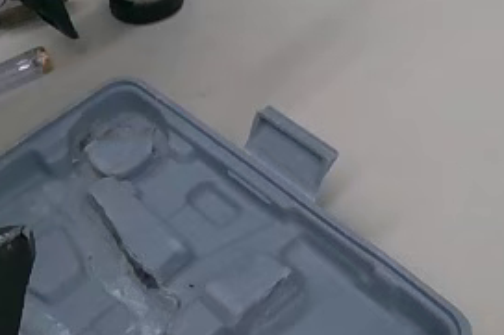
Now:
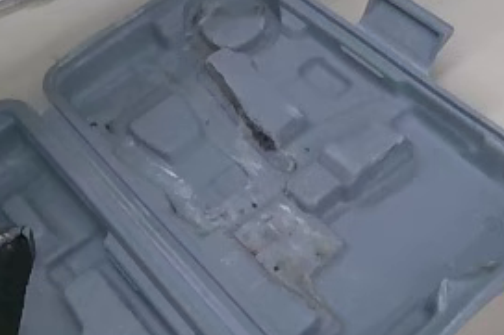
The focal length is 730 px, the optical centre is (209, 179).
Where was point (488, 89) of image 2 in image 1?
[383, 210]
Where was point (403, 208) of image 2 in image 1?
out of view
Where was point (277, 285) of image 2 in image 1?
out of view
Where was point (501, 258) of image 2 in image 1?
out of view
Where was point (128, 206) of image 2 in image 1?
out of view
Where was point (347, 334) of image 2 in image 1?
out of view
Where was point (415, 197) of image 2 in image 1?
out of view
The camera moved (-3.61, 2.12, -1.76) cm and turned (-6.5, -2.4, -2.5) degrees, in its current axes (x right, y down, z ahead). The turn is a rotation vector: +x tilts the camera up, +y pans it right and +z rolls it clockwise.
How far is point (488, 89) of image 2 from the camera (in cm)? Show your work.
Same point in image 1: (383, 210)
Lens distortion: small
Corrected for the turn = (383, 210) rotated by (6.5, 2.4, 2.5) degrees = (416, 135)
Parallax in x = 416 − 488 = -72 px
Pixels from centre = 416 − 209 = 207 px
Depth = (focal length × move right − pixels from centre × move ahead) / parallax = (730 × (-3.61) − 207 × (-1.76)) / (-72) = (-2635.3 − (-364.32)) / (-72) = -2270.98 / (-72) = 31.5 cm
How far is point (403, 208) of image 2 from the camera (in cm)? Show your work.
Same point in image 1: out of view, so can't triangulate
Estimated depth ≈ 27.8 cm
